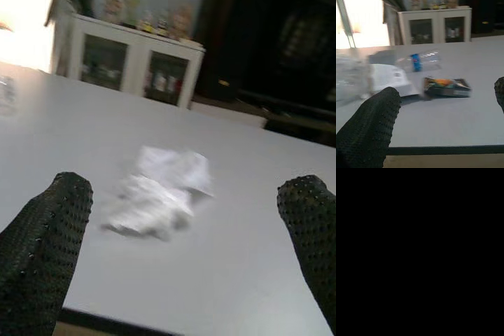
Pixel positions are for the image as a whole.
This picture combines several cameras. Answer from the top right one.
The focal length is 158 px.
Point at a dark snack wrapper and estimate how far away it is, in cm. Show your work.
Location: (446, 87)
Edges: (423, 86), (470, 88)
Size in the image = √((470 − 423)² + (88 − 86)²) = 47 px
Actual size ≈ 9.4 cm
Distance = focal length × actual size ÷ size in the image = 158 × 9.4 ÷ 47 = 31.6 cm
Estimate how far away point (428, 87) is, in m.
0.309
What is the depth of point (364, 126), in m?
0.061
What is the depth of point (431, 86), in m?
0.309
